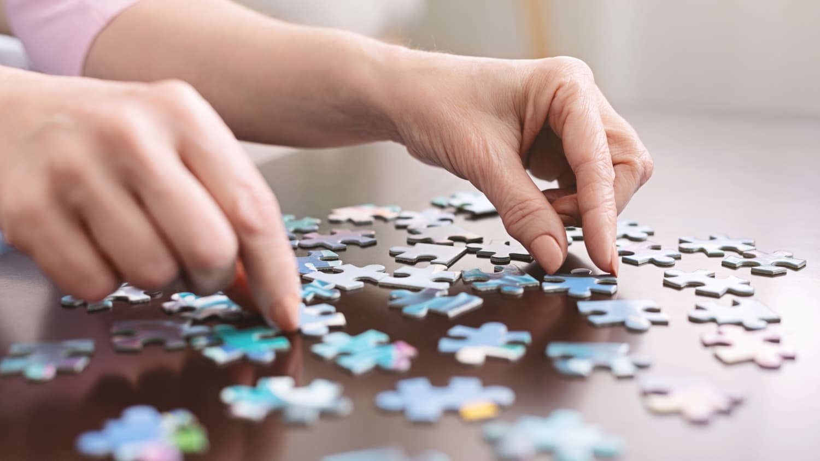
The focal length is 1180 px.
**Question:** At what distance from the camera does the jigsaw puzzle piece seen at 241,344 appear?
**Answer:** 336 millimeters.

